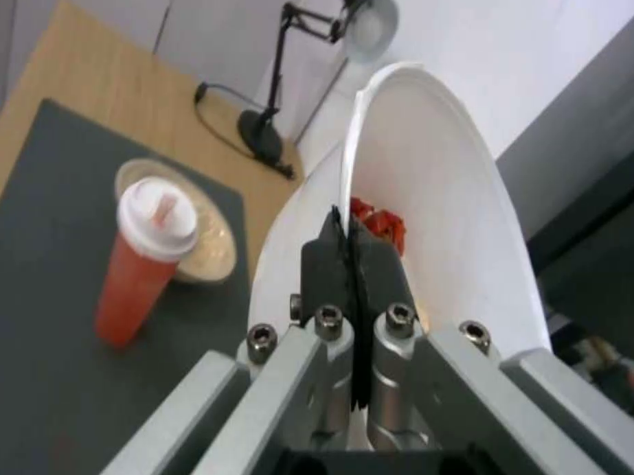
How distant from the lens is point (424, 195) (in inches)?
9.92

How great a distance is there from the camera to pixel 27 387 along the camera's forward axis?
0.38 m

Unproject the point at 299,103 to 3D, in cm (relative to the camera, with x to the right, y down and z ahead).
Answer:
(-6.2, -34.6, 113.7)

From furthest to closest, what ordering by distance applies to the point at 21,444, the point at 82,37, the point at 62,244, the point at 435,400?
the point at 82,37 > the point at 62,244 > the point at 21,444 > the point at 435,400

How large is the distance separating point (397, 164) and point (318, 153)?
825 millimetres

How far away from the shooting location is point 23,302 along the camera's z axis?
0.42 meters

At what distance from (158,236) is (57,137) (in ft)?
1.25

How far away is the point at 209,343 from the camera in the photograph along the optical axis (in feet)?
1.84

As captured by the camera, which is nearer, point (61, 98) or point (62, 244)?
point (62, 244)

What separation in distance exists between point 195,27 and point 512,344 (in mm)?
1309

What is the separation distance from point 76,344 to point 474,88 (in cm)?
74.6

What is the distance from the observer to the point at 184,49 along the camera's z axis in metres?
1.25

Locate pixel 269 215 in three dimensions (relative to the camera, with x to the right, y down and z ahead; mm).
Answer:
(-121, -43, 844)

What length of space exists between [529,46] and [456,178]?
0.49 metres

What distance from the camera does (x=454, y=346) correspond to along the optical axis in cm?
7.8

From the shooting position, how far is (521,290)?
0.753ft

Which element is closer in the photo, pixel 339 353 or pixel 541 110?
pixel 339 353

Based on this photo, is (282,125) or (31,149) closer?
(31,149)

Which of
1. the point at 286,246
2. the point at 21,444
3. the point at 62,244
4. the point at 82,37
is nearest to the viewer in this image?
the point at 286,246

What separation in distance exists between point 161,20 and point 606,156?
4.316 ft

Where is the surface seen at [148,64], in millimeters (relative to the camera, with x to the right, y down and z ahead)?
(-425, -329, 825)

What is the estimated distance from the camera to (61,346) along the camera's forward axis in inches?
16.78

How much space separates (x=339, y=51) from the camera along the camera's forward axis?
1016 millimetres
